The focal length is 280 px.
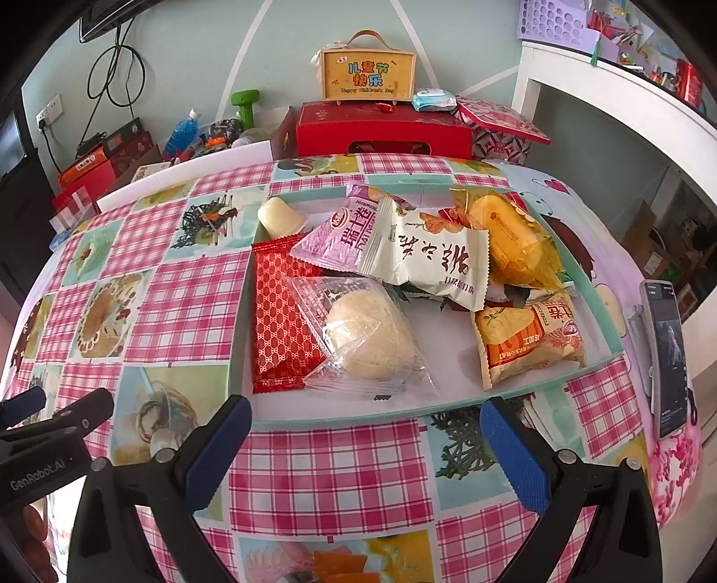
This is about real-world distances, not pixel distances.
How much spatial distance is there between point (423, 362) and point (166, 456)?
0.510 feet

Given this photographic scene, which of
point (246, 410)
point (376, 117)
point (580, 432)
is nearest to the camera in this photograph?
point (246, 410)

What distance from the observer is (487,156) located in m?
0.511

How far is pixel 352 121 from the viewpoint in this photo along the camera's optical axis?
1.308 feet

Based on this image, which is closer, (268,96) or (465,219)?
(465,219)

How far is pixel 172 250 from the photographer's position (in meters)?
0.263

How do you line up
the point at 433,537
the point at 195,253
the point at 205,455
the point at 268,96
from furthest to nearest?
the point at 268,96 → the point at 195,253 → the point at 433,537 → the point at 205,455

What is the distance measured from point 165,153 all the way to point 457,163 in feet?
2.220

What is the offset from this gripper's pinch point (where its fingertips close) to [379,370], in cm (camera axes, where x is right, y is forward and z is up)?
(0.8, 2.0, 0.7)

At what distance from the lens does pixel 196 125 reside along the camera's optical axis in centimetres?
46.6

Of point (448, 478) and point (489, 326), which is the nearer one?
point (448, 478)

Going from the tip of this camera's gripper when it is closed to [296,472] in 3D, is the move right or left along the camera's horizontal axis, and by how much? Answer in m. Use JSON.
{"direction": "left", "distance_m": 0.042}

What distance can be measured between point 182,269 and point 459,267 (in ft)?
0.876

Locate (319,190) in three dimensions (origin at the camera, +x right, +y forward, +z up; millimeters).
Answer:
(-47, 268, 133)

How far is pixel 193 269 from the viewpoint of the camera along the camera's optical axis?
24.5 centimetres

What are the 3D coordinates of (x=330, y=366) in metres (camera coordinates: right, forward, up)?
(-0.017, 0.146, -0.027)

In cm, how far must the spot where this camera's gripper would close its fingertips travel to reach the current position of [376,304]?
5.3

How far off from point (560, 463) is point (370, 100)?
2.268 feet

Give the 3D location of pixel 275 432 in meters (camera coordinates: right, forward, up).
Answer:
(-0.056, 0.160, -0.075)

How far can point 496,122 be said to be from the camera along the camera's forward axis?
0.403m

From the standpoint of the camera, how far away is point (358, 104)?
484 millimetres

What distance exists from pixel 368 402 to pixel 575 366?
6.41 inches

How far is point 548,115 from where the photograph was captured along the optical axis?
1.776ft

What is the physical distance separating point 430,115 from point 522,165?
0.892ft

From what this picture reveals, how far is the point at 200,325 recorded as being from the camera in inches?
8.11

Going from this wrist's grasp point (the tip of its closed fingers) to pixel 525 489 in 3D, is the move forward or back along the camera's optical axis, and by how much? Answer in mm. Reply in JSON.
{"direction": "back", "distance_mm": 67}

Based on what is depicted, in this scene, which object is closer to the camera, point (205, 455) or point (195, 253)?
point (205, 455)
